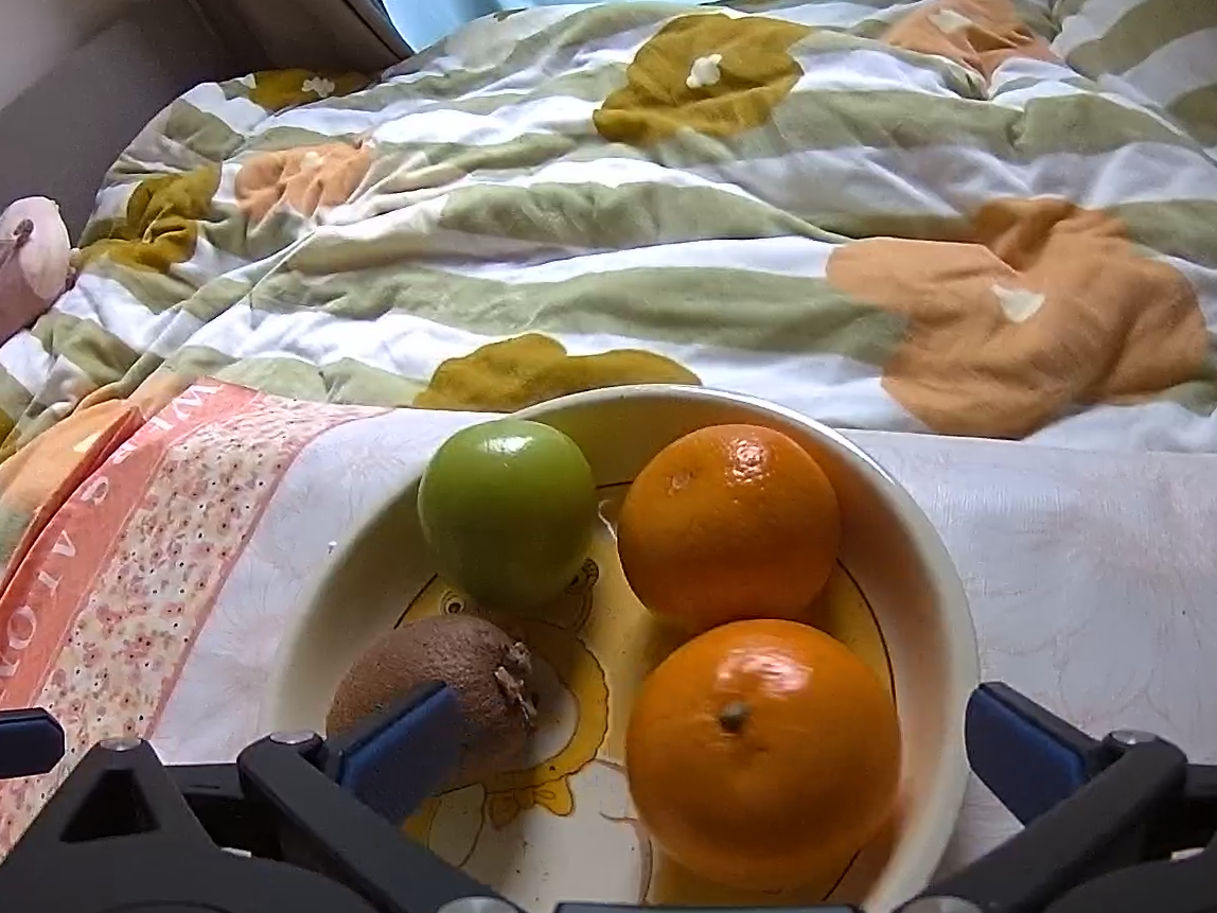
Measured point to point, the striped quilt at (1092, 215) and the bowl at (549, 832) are 60 centimeters apart.
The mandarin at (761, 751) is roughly 6 centimeters across.
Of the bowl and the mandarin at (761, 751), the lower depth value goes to the mandarin.
